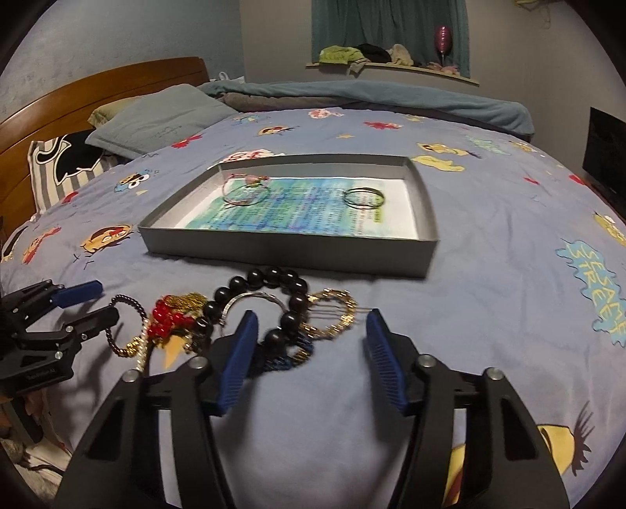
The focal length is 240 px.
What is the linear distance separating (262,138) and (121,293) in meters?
0.551

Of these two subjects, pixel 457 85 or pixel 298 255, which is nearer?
pixel 298 255

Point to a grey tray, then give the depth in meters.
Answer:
(290,254), 0.183 meters

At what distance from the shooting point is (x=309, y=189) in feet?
0.998

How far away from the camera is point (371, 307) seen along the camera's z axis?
0.503ft

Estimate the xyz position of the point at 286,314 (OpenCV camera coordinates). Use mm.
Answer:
(-13, 34, 137)

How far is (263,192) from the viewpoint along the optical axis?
1.032ft

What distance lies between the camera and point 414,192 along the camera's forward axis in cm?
24.5

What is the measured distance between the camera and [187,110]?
0.850 m

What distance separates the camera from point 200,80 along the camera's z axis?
50.77 inches

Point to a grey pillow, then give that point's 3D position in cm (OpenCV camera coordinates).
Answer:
[157,117], at (-62.5, -56.7, 71.3)

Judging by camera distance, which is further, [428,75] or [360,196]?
[428,75]

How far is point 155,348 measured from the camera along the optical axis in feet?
0.471

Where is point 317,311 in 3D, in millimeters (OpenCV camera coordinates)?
(5, 36, 157)

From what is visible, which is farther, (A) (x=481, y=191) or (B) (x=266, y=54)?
(B) (x=266, y=54)

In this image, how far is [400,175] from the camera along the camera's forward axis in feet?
0.980

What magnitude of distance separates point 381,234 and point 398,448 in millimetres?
177

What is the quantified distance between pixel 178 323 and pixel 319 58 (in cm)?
239.9

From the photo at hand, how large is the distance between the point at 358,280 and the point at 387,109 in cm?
108.3

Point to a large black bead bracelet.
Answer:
[293,302]
